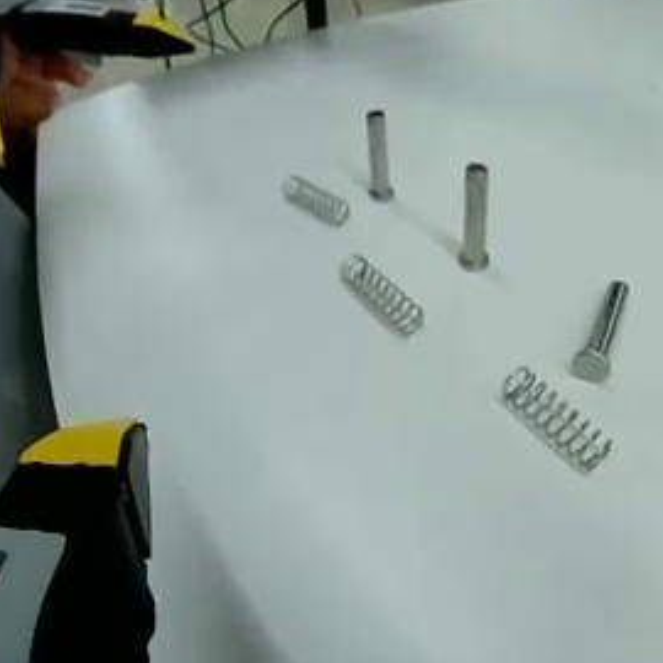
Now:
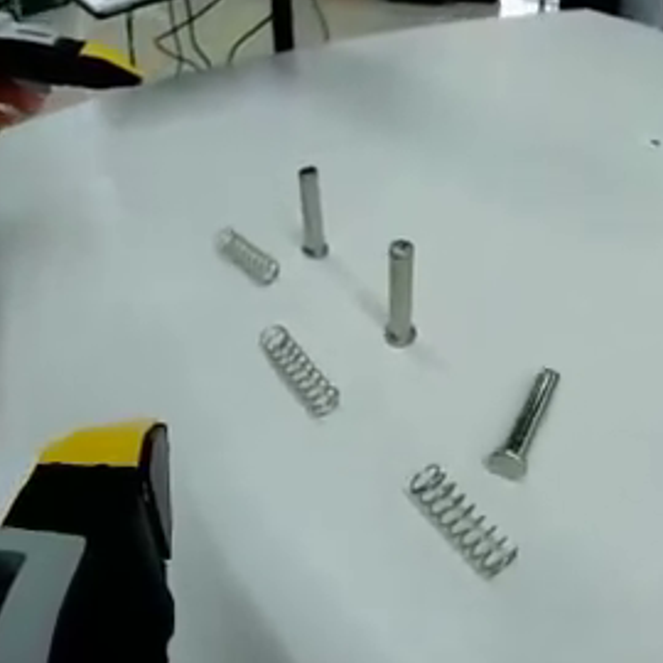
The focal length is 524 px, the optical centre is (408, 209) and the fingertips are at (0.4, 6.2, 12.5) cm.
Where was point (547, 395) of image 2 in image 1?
[619, 304]
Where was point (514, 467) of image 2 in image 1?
[598, 368]
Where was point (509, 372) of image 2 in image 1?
[581, 284]
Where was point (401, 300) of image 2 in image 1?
[476, 225]
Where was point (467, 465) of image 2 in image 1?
[552, 369]
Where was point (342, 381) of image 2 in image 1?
[424, 303]
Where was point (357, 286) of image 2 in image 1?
[425, 222]
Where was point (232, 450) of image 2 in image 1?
[320, 373]
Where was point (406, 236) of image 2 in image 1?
[480, 161]
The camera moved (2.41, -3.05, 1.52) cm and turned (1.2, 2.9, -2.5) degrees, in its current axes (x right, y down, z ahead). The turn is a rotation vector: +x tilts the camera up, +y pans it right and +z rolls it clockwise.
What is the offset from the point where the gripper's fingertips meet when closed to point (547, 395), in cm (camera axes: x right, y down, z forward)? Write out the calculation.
Same point in image 1: (619, 304)
Lens distortion: too large to triangulate
Depth by eye ~ 22.5 cm
Right of the camera ~ 6.4 cm
Down from the camera ~ 8.6 cm
Offset = (right, down, depth) - fingertips = (6.4, 8.6, 22.5) - (0.4, 6.2, 12.5) = (6.0, 2.4, 10.0) cm
Would closing now pinch that exact spot? no
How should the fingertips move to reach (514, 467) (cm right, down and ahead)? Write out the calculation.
Same point in image 1: (598, 368)
Lens distortion: too large to triangulate
Depth by eye ~ 19.5 cm
Right of the camera ~ 4.4 cm
Down from the camera ~ 10.7 cm
Offset = (right, down, depth) - fingertips = (4.4, 10.7, 19.5) - (0.4, 6.2, 12.5) = (4.0, 4.5, 7.0) cm
Would closing now pinch that exact spot? no
